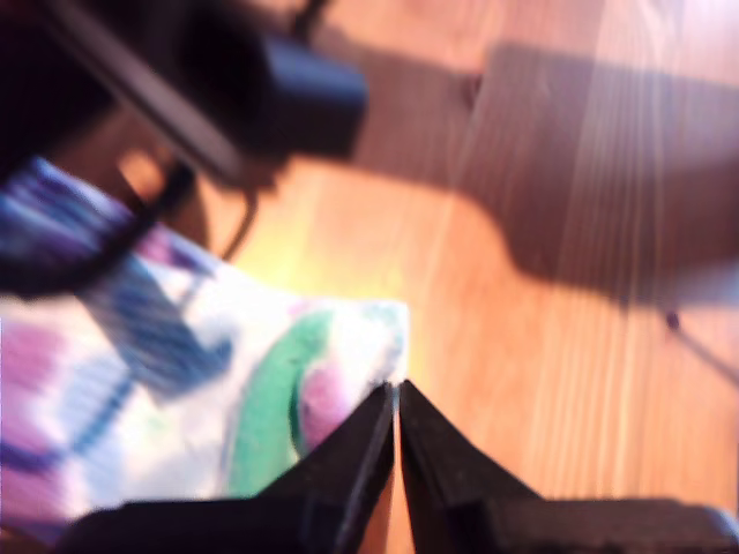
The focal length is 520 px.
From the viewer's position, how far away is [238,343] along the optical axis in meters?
0.145

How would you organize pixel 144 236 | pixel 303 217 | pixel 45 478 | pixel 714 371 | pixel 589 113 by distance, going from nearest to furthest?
pixel 45 478, pixel 144 236, pixel 303 217, pixel 714 371, pixel 589 113

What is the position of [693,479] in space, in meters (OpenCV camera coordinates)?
(0.109, 0.068, 0.184)

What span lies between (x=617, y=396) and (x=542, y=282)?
4.8 cm

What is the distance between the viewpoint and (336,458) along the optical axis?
0.091 metres

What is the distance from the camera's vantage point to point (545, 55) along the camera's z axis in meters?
0.224

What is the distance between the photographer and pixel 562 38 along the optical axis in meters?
0.231

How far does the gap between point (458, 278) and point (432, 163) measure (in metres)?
0.044

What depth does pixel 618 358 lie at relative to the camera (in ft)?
0.623

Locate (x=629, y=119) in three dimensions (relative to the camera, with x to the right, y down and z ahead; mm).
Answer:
(108, -73, 230)

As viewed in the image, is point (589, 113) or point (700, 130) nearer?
point (589, 113)

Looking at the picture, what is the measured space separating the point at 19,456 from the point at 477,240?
146 mm

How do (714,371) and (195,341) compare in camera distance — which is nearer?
(195,341)

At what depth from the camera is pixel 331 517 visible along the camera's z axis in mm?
66

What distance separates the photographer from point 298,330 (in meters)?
0.151

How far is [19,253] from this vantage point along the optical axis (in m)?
0.135

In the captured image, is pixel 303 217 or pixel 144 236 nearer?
pixel 144 236

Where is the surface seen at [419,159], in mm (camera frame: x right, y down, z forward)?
(14, -46, 188)

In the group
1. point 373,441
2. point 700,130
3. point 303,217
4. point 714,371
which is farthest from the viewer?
point 700,130

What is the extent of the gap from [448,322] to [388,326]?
2.3 centimetres

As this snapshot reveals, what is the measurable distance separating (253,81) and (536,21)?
8.42 inches

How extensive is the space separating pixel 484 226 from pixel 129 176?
0.116 meters

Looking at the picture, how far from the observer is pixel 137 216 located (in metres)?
0.150
